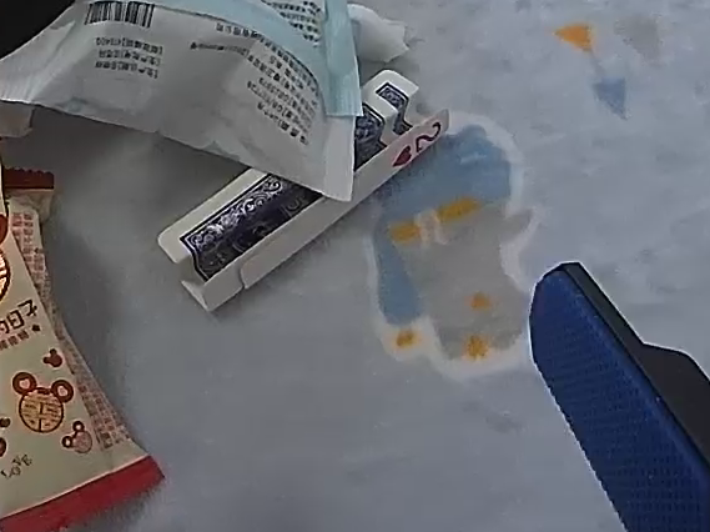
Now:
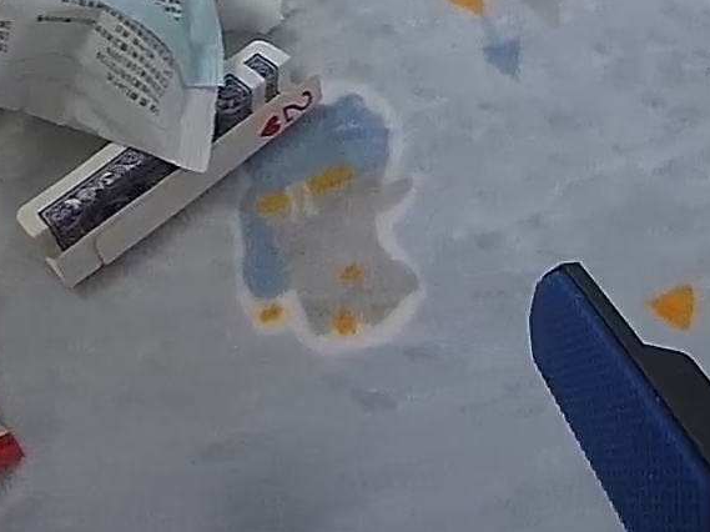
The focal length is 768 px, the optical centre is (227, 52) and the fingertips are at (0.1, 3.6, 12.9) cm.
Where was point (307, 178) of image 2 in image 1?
[435, 207]
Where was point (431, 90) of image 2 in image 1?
[548, 125]
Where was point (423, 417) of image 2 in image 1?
[549, 439]
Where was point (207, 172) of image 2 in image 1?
[348, 201]
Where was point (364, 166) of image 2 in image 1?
[489, 197]
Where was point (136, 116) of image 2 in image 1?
[285, 146]
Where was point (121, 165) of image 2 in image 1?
[262, 192]
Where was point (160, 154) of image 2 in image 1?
[304, 182]
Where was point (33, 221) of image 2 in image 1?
[175, 246]
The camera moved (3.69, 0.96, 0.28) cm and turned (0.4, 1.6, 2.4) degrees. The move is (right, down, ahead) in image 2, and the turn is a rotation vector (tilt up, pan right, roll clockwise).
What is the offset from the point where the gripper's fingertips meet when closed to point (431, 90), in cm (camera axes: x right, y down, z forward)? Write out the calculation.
In image 1: (548, 125)
Lens distortion: too large to triangulate
Estimated depth ≈ 24.7 cm
Right of the camera = (x - centre x) * depth / focal length = (431 - 227) * 24.7 / 768 = 6.6 cm
Down from the camera = (y - centre y) * depth / focal length = (90 - 52) * 24.7 / 768 = 1.2 cm
From the fingertips = (right, down, depth) - fingertips = (6.6, 1.2, 24.7) - (0.1, 3.6, 12.9) = (6.5, -2.4, 11.8) cm
Between the fingers? no
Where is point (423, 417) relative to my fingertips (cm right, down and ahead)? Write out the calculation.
In image 1: (549, 439)
Lens distortion: too large to triangulate
Estimated depth ≈ 17.6 cm
Right of the camera ≈ 5.0 cm
Down from the camera ≈ 9.3 cm
From the fingertips = (right, down, depth) - fingertips = (5.0, 9.3, 17.6) - (0.1, 3.6, 12.9) = (4.9, 5.7, 4.7) cm
Between the fingers? no
